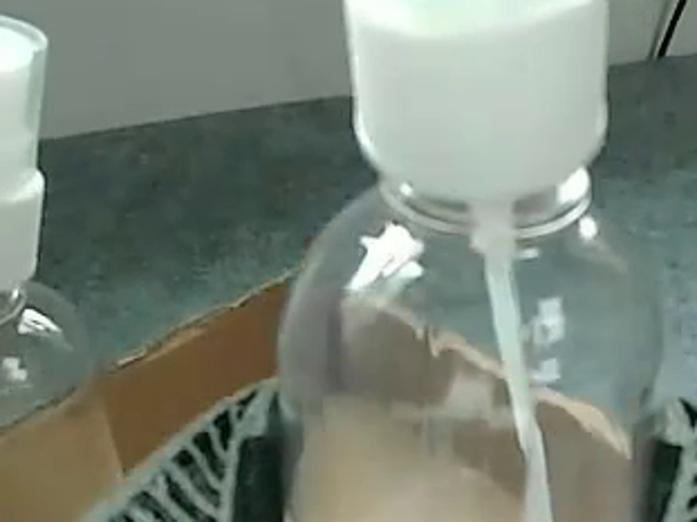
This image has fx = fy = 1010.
Estimate the camera's range to the spot at pixel [326, 72]. Report lengths in cm.
44.7
I'd like to know which is nearer the camera: the spot at pixel [3, 491] or the spot at pixel [175, 7].
spot at pixel [3, 491]
Tell me the distance from the viewpoint to the spot at pixel [637, 182]. Report lengths in cm.
40.9
What's the depth to the spot at pixel [151, 12], in cm?
40.3
is the spot at pixel [173, 321] closer than 70 centimeters to the camera
Yep
Say the depth of the spot at pixel [290, 66]. Report lengths in cm.
43.8
Calculate the distance from the spot at pixel [3, 491] to the spot at pixel [290, 66]. Report lengths in cm.
28.2
dist the spot at pixel [175, 7] to the spot at pixel [151, 12], in cm?
1.0
